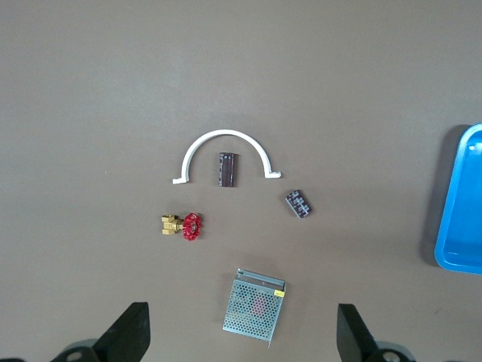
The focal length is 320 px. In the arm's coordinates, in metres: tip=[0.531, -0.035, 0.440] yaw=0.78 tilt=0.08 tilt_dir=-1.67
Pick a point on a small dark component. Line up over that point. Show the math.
Small dark component: pixel (296, 201)
Going straight down, the gripper lands at: (273, 200)
Offset right in the picture ≈ 0.043 m
Offset up in the picture ≈ 0.002 m
Picture right, in the arm's axes = (cos(yaw), sin(yaw)) = (cos(0.78), sin(0.78)) = (0.711, 0.703)
Picture up, in the arm's axes = (-sin(yaw), cos(yaw)) = (-0.703, 0.711)
Move = offset right · picture right + offset up · picture up = 0.043 · (0.711, 0.703) + 0.002 · (-0.703, 0.711) = (0.029, 0.032) m
New position = tip + move = (0.531, -0.035) + (0.029, 0.032) = (0.560, -0.003) m
Distance to move = √(0.029² + 0.032²) = 0.043 m
Lined up before moving (within 0.02 m)? 0.043 ≥ 0.02, so no
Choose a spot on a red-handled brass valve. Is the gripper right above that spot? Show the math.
Red-handled brass valve: pixel (190, 225)
Going straight down, the gripper lands at: (273, 200)
Offset right in the picture ≈ -0.152 m
Offset up in the picture ≈ -0.041 m
Picture right, in the arm's axes = (cos(yaw), sin(yaw)) = (cos(0.78), sin(0.78)) = (0.711, 0.703)
Picture up, in the arm's axes = (-sin(yaw), cos(yaw)) = (-0.703, 0.711)
Move = offset right · picture right + offset up · picture up = -0.152 · (0.711, 0.703) + (-0.041) · (-0.703, 0.711) = (-0.079, -0.136) m
New position = tip + move = (0.531, -0.035) + (-0.079, -0.136) = (0.452, -0.171) m
Distance to move = √((-0.079)² + (-0.136)²) = 0.157 m
Lined up (within 0.02 m)? 0.157 ≥ 0.02, so no
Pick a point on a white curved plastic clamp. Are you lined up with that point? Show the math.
White curved plastic clamp: pixel (269, 174)
Going straight down, the gripper lands at: (273, 200)
Offset right in the picture ≈ -0.005 m
Offset up in the picture ≈ 0.050 m
Picture right, in the arm's axes = (cos(yaw), sin(yaw)) = (cos(0.78), sin(0.78)) = (0.711, 0.703)
Picture up, in the arm's axes = (-sin(yaw), cos(yaw)) = (-0.703, 0.711)
Move = offset right · picture right + offset up · picture up = -0.005 · (0.711, 0.703) + 0.050 · (-0.703, 0.711) = (-0.039, 0.032) m
New position = tip + move = (0.531, -0.035) + (-0.039, 0.032) = (0.492, -0.003) m
Distance to move = √((-0.039)² + 0.032²) = 0.050 m
Lined up (within 0.02 m)? 0.050 ≥ 0.02, so no
